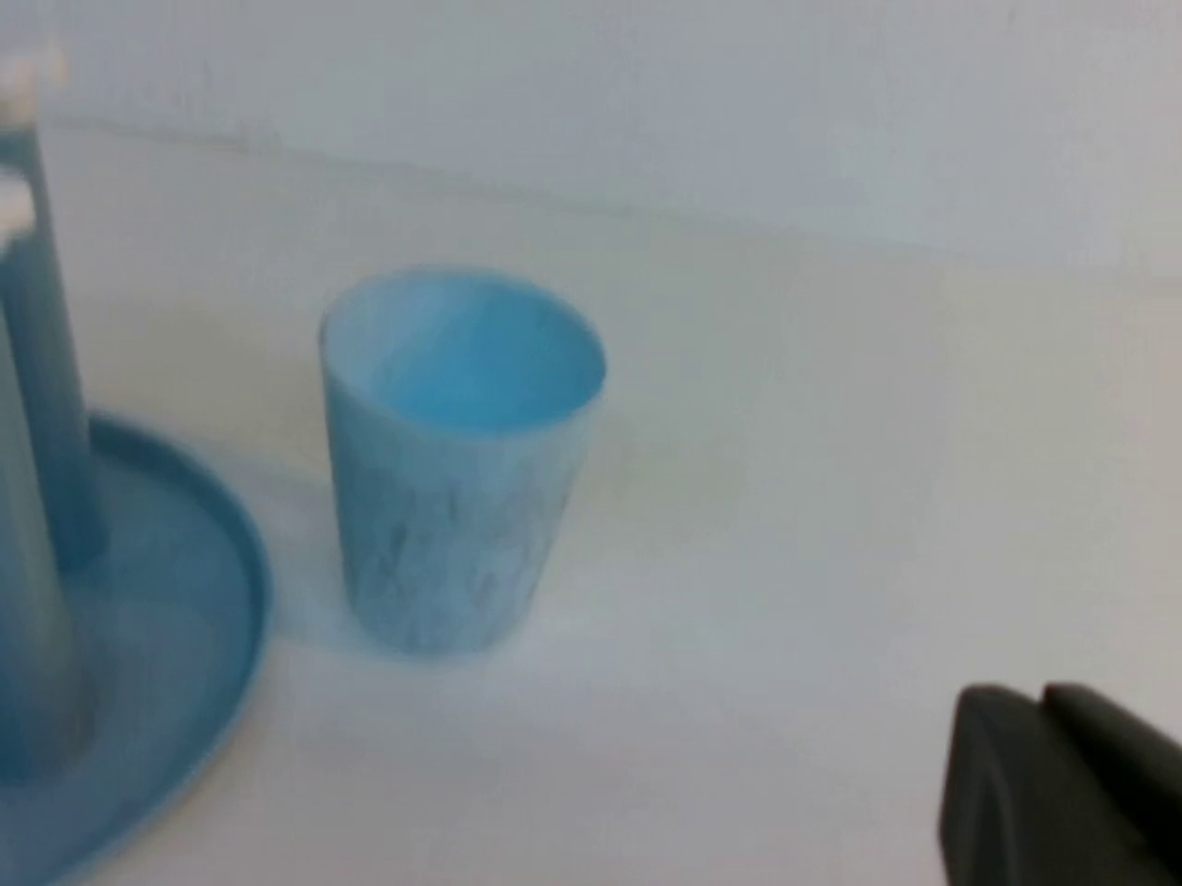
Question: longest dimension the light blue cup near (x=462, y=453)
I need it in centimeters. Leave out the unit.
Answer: 11.2

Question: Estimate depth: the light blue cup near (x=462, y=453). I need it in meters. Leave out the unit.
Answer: 0.273

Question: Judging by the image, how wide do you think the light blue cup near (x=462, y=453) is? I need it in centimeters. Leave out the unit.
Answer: 6.7

